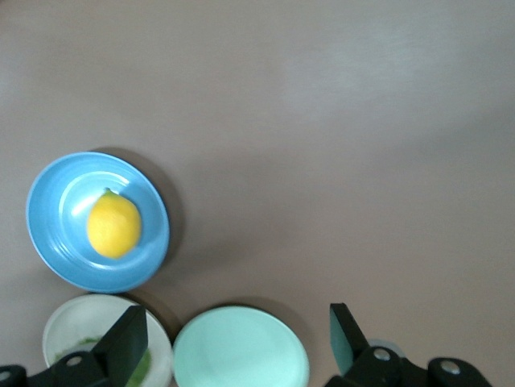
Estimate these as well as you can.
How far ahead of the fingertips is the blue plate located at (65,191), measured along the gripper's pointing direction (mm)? 262 mm forward.
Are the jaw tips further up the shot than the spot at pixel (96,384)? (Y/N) Y.
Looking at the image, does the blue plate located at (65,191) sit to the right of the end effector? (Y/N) N
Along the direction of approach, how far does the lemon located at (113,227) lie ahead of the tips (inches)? I'd say 8.5 in.
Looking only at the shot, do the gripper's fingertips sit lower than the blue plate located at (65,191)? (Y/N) Y.
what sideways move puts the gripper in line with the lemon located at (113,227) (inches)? 6.5 in to the left to line up with the lemon located at (113,227).
